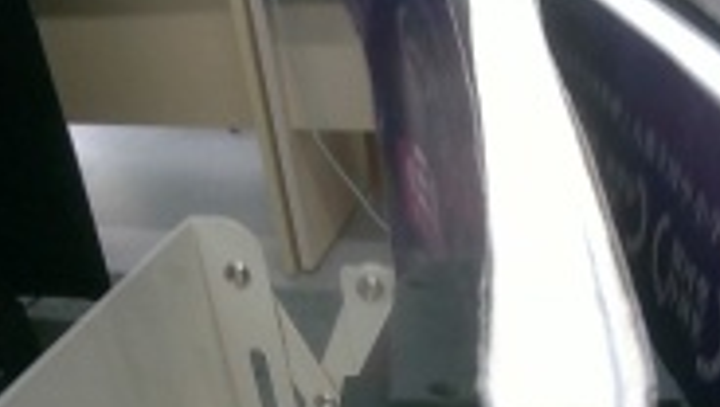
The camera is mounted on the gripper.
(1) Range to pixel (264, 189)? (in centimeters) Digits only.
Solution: 217.5
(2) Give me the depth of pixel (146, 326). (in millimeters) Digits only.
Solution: 267
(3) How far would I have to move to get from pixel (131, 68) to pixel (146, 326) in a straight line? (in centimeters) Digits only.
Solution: 147.8
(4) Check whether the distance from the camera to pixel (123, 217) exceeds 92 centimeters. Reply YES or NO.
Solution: YES
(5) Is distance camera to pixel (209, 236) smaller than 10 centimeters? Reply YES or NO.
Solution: NO
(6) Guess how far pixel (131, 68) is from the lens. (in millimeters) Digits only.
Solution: 1670
